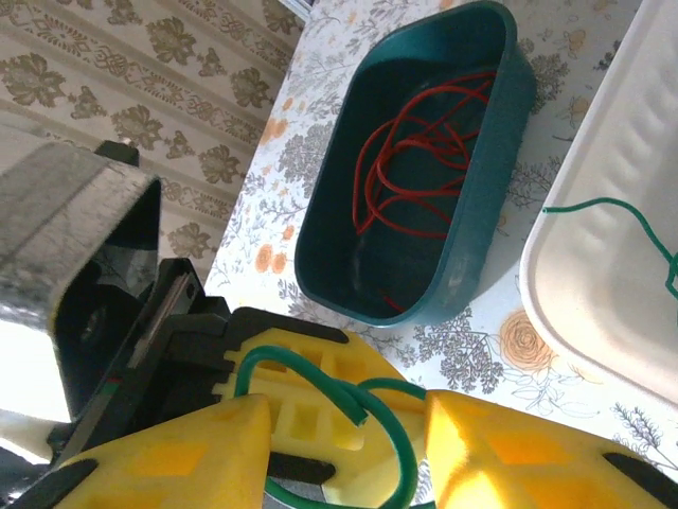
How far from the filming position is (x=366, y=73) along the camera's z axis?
381mm

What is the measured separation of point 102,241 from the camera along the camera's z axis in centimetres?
6.9

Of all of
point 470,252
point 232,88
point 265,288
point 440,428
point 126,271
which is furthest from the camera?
point 232,88

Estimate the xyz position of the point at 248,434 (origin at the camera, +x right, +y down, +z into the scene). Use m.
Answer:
(-0.017, 0.032, 0.074)

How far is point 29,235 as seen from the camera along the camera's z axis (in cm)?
6.6

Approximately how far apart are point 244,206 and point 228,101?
0.644 ft

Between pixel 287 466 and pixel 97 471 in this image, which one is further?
pixel 287 466

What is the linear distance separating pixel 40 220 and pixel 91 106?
0.63 meters

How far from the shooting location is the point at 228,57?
0.67 m

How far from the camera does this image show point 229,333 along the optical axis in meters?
0.13

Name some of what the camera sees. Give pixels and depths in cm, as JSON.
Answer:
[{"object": "teal tray", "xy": [466, 265], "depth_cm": 27.6}]

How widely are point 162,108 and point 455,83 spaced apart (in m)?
0.47

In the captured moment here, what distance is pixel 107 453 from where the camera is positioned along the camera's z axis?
6.5 centimetres

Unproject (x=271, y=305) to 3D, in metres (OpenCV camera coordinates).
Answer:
(-0.085, 0.062, 0.498)

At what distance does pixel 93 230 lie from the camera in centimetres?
7.0

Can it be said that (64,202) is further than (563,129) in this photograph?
No

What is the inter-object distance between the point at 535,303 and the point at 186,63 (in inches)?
25.01

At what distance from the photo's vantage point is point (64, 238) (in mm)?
68
